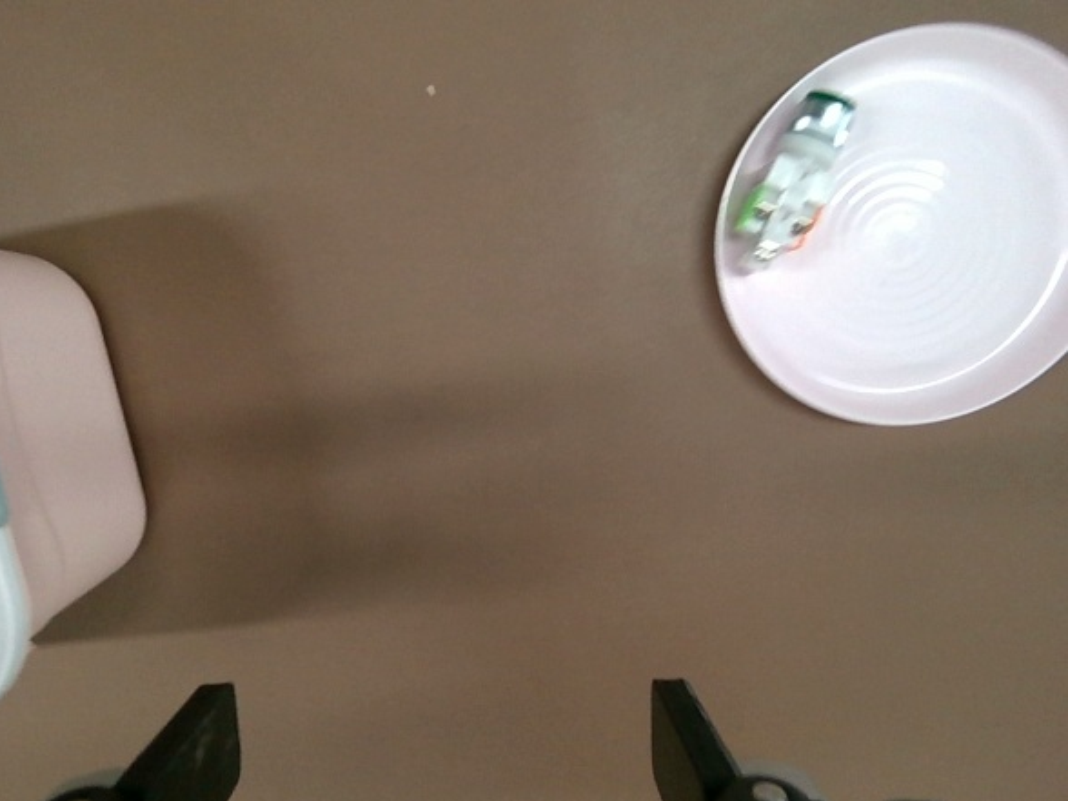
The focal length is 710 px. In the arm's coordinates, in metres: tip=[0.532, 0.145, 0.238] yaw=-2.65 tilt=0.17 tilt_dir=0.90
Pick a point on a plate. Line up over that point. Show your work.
Plate: at (916, 309)
Spot straight below the gripper: (535, 465)
Error right in the image ≈ 0.196 m
Error up in the image ≈ 0.086 m
Image right, in the arm's axes = (cos(yaw), sin(yaw)) = (cos(-2.65), sin(-2.65)) = (-0.882, -0.472)
Image up, in the arm's axes = (-sin(yaw), cos(yaw)) = (0.472, -0.882)
Move = error right × image right + error up × image up = 0.196 × (-0.882, -0.472) + 0.086 × (0.472, -0.882) = (-0.132, -0.168) m
New position = tip + move = (0.532, 0.145) + (-0.132, -0.168) = (0.400, -0.023) m
Length of the move = √((-0.132)² + (-0.168)²) = 0.214 m
Lined up to begin with (within 0.02 m)? 0.214 ≥ 0.02, so no
